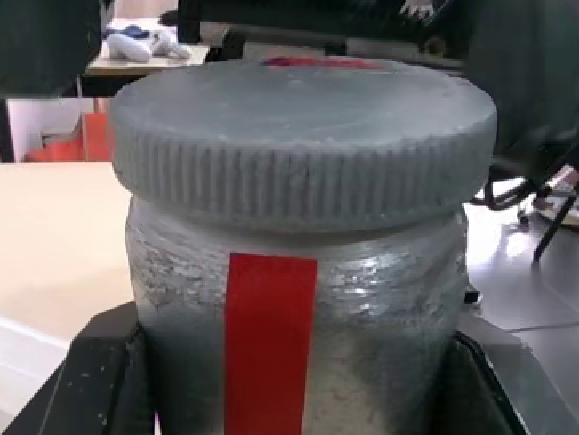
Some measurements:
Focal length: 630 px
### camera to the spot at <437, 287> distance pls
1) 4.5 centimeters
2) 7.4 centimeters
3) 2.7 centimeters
2

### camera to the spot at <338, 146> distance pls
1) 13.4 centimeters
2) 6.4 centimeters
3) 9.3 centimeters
2

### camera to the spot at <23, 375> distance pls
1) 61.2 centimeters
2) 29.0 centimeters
2

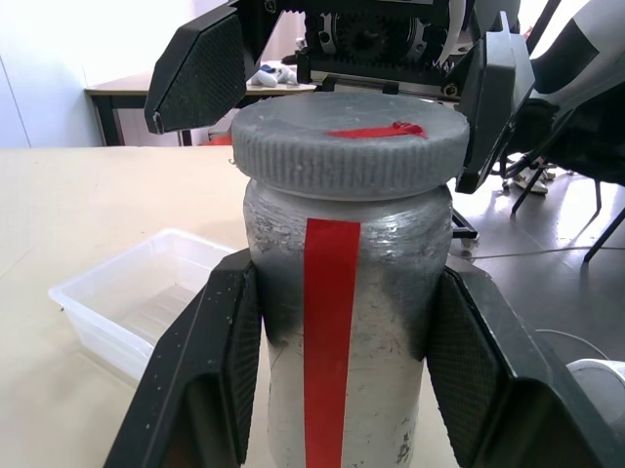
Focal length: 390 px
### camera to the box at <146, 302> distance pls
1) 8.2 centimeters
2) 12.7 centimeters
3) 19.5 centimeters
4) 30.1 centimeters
4

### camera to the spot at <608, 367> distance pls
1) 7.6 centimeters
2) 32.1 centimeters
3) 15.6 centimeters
2

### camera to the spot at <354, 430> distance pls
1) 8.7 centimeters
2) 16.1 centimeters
1

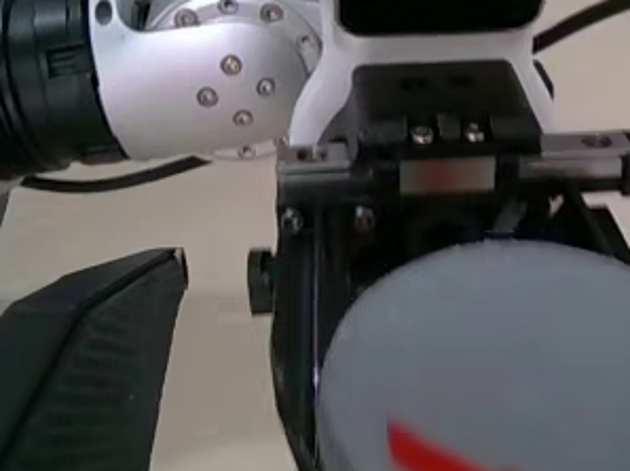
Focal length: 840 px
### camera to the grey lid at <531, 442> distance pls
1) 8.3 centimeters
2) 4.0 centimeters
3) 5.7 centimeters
1

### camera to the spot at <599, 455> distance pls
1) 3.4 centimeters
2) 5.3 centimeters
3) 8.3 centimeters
3

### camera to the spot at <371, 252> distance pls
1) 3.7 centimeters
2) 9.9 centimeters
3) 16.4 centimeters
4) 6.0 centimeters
3

